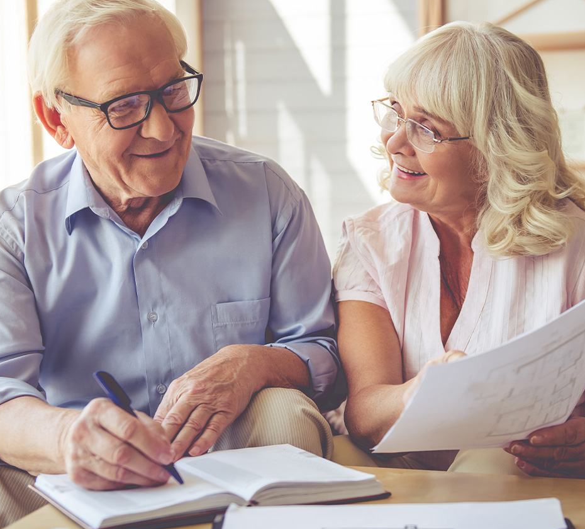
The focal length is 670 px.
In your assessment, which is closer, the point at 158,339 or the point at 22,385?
the point at 22,385

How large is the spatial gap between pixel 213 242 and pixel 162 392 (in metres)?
0.34

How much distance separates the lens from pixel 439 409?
830 mm

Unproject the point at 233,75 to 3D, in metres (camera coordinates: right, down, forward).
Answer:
(-0.40, -1.29, 4.58)

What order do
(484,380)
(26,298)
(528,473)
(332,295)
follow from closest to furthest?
1. (484,380)
2. (528,473)
3. (26,298)
4. (332,295)

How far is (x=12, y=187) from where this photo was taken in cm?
144

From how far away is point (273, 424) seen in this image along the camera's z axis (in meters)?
1.15

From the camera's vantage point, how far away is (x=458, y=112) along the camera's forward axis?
4.55ft

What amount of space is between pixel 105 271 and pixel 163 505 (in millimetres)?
726

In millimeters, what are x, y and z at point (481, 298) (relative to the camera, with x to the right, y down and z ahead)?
(401, 71, 1421)

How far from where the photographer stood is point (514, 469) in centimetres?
121

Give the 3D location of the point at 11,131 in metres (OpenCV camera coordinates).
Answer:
(-1.18, -0.56, 2.81)

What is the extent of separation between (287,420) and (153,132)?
62 centimetres

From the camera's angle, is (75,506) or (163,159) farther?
(163,159)

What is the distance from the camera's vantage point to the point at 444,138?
4.63 feet

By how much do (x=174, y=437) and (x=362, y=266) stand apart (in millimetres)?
631

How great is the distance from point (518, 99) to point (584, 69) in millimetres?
3070

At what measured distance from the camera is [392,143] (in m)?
1.43

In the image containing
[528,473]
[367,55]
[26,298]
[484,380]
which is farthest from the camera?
[367,55]

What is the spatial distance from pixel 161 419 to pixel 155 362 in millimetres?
336

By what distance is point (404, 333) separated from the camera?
1.47 m

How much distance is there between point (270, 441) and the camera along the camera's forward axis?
1.13m

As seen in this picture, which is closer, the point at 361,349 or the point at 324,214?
the point at 361,349
